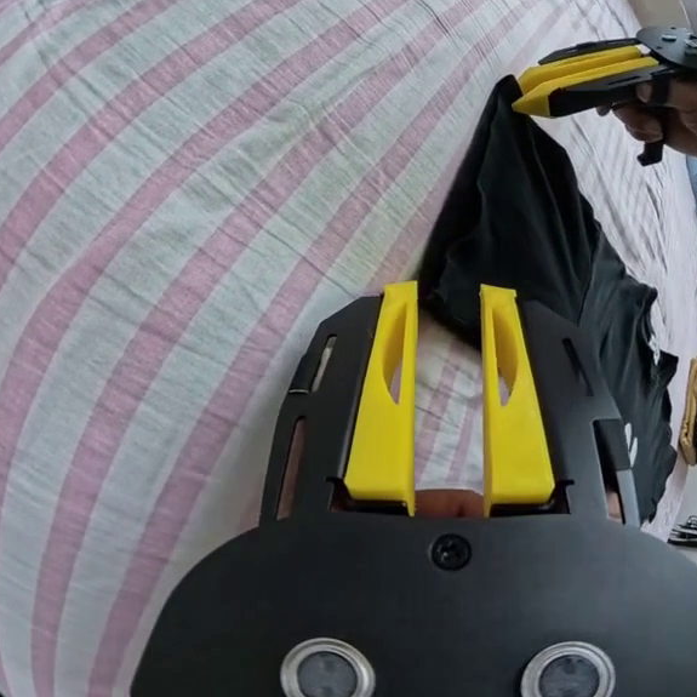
Along the optical axis, the point at 687,194 lies beyond the point at 598,552 by 72.5 cm.
The estimated depth of the point at 372,6 from the camera is 16.0 cm.
Of the point at 333,28 and the point at 520,189, the one nearer the lens is the point at 333,28.
The point at 412,264 is at a depth of 21.0 cm.
The z-distance from the camera to the point at 510,93 is 23.6 cm.
The real-world distance between the point at 372,6 and the point at 333,28 is approximately 4.6 cm.
